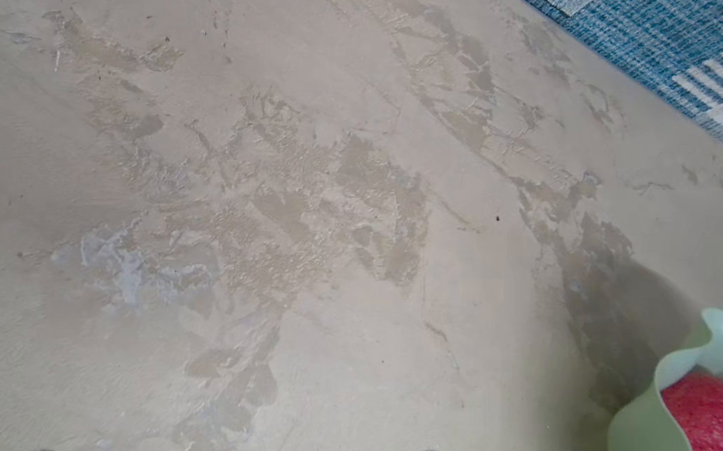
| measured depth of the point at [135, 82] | 9.1 in. |
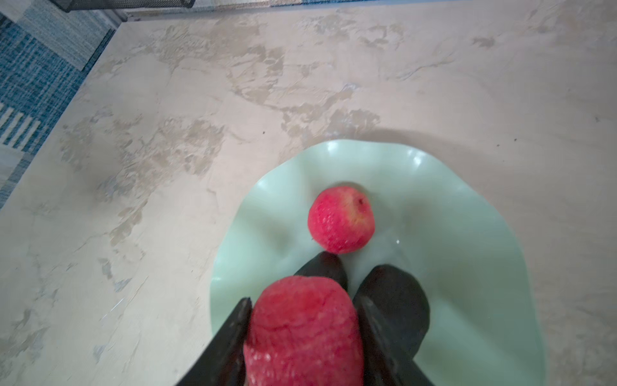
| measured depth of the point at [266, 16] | 15.0 in. |
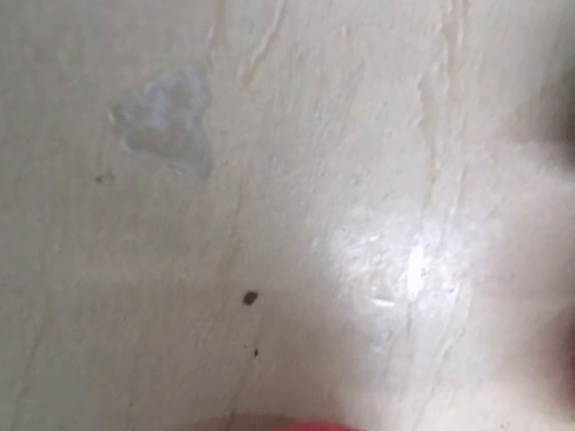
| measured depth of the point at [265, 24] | 3.5 in. |
